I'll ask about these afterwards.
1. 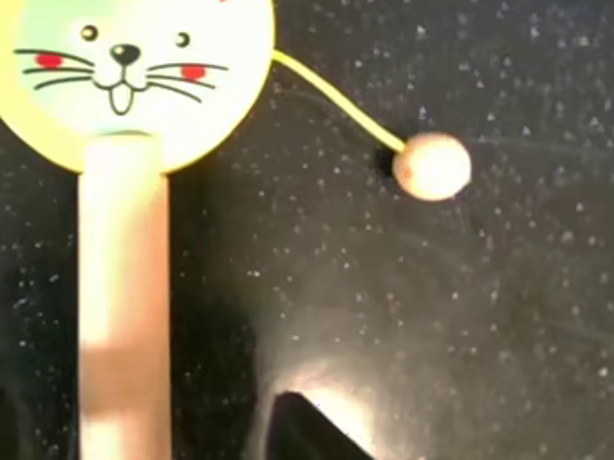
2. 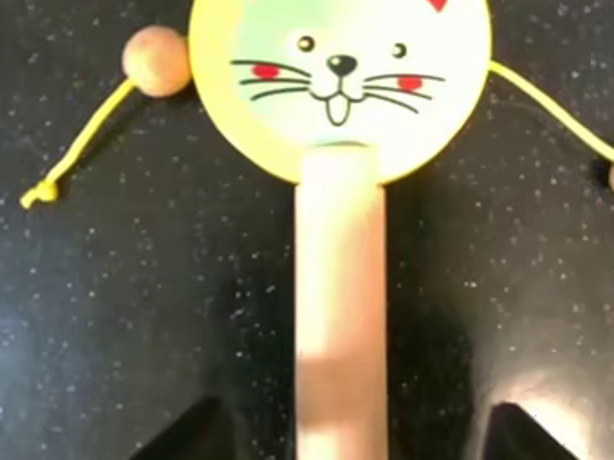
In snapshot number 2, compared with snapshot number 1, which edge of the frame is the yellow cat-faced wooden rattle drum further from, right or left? left
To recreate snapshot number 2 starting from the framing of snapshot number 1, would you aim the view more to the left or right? left
